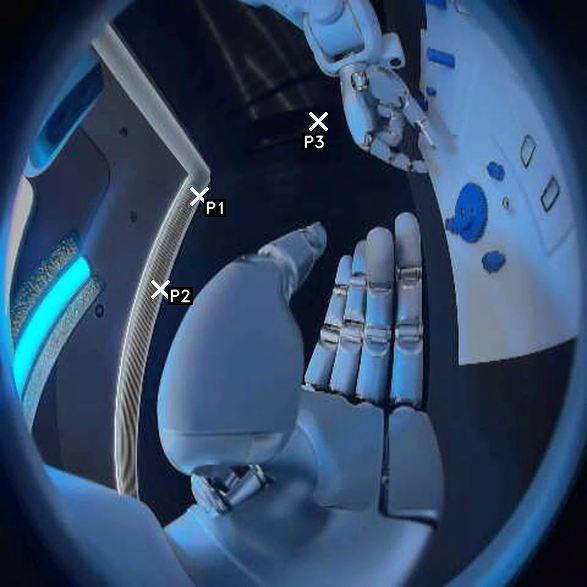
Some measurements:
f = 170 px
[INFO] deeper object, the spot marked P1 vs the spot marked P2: the spot marked P1
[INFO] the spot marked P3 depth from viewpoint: 0.97 m
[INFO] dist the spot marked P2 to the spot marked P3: 1.49 m
